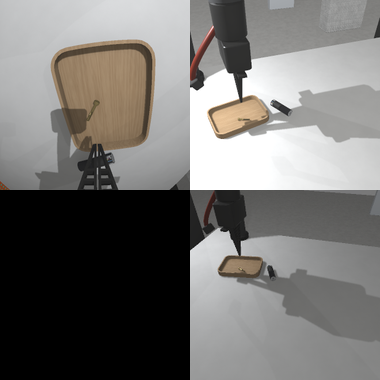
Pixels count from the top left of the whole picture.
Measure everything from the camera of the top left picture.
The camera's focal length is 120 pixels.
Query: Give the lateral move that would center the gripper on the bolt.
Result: 0.2 inches to the left
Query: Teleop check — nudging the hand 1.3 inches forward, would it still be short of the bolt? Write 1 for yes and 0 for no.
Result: 1
